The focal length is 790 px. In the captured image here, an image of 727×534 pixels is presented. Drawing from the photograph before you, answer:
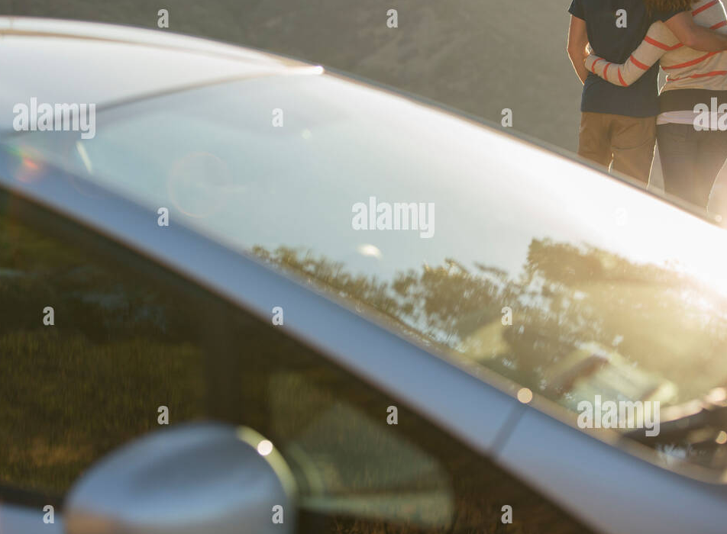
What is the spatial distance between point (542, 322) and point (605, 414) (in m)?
0.22

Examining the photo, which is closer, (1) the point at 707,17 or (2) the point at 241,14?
(1) the point at 707,17

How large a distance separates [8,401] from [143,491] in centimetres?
59

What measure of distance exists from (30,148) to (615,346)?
1.05m

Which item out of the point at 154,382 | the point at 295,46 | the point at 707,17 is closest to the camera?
the point at 154,382

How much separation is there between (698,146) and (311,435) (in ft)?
9.37

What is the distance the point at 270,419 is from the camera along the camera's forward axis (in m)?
1.25

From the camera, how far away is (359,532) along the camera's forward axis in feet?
3.97

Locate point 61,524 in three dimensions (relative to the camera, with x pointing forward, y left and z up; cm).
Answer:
(119, 45, -38)

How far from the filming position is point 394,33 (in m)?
24.5

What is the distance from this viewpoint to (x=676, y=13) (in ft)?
10.7

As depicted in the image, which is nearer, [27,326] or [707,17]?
[27,326]

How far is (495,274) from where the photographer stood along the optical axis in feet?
4.86

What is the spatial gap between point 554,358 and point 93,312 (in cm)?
80

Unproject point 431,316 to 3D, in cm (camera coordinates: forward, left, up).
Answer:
(132, -11, -8)

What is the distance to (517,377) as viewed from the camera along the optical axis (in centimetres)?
126

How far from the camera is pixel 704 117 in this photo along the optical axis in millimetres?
3418

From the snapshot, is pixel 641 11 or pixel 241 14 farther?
pixel 241 14

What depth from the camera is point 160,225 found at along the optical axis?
1217 millimetres

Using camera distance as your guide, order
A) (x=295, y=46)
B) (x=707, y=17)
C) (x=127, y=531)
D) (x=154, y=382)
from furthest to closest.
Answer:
(x=295, y=46), (x=707, y=17), (x=154, y=382), (x=127, y=531)

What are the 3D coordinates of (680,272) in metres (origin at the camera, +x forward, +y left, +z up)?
(1.62, -0.66, -0.01)

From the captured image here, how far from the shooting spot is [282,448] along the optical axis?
4.08 ft

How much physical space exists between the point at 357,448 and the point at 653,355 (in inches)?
22.2
